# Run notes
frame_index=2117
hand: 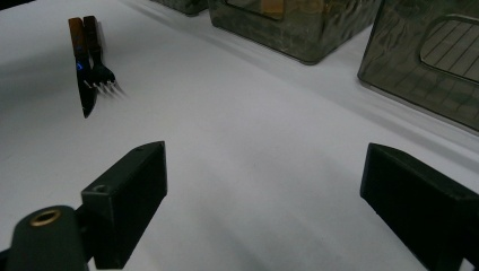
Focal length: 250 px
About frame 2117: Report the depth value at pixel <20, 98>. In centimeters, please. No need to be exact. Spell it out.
twenty-four centimetres
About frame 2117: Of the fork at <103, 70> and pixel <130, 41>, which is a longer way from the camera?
pixel <130, 41>
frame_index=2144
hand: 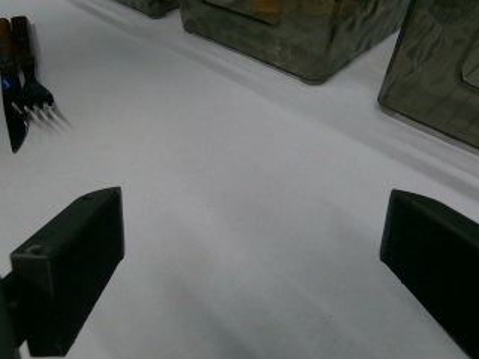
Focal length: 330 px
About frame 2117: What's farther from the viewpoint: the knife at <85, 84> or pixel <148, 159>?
the knife at <85, 84>
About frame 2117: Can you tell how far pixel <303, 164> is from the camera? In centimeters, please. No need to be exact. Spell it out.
fifteen centimetres
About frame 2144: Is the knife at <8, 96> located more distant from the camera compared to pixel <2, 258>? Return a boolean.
true
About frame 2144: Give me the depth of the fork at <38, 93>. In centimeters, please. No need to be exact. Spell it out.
twenty-three centimetres
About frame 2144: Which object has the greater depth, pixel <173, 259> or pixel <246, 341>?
pixel <173, 259>
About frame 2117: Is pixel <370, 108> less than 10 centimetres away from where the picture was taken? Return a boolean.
false
